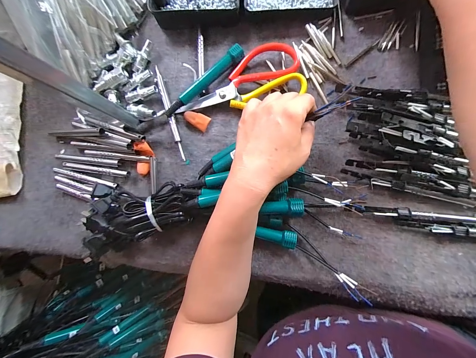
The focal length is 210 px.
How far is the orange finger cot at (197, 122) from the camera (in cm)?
33.4
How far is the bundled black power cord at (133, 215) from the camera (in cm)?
30.9
